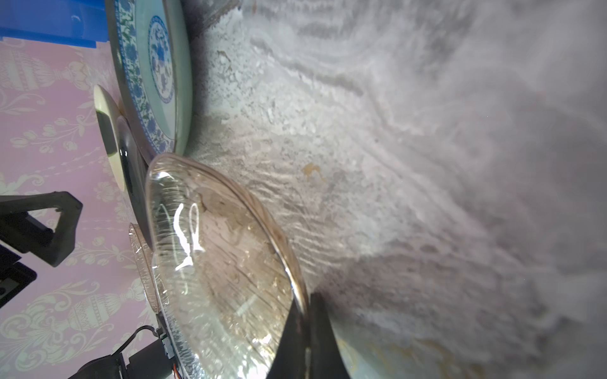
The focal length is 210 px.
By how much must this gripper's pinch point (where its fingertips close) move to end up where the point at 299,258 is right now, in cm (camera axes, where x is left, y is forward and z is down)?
(0.3, 0.5, -1.9)

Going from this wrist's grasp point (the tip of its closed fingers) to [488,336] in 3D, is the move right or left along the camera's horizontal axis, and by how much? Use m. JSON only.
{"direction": "right", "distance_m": 0.047}

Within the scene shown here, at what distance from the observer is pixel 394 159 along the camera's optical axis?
0.061 metres

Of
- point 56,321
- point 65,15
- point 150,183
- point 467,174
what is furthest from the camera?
point 56,321

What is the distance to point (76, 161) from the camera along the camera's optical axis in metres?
0.533

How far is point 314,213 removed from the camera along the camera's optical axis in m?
0.087

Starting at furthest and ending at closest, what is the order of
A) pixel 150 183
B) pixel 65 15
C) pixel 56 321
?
1. pixel 56 321
2. pixel 65 15
3. pixel 150 183

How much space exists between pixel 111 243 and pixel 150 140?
1.892 feet

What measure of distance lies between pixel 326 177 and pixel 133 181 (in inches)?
11.74

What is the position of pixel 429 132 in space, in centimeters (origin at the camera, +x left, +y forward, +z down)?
(-3.2, 5.4, -1.3)

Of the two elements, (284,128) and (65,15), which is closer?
(284,128)

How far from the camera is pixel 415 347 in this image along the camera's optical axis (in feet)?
0.225

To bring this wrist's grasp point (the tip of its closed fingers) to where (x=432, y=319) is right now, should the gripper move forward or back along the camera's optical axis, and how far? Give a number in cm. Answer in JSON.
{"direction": "back", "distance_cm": 3.2}

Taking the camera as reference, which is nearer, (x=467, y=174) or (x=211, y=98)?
(x=467, y=174)

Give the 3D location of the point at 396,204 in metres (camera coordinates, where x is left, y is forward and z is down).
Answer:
(-0.028, 0.063, 0.005)

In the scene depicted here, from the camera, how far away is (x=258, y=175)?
10.9 centimetres

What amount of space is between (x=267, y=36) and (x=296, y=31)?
1.7cm

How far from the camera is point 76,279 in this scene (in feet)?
1.755

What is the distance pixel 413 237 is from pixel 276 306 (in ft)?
0.289

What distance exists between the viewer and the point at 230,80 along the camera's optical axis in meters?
0.108

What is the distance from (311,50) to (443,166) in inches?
2.12

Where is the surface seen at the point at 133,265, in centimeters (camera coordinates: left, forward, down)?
(49.3, 61.6, 21.6)

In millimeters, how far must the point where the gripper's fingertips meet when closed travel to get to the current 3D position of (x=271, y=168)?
61

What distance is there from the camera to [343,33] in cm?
6.4

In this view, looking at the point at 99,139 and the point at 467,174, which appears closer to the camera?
the point at 467,174

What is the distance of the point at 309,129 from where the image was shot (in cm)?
8.0

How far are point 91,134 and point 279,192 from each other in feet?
2.349
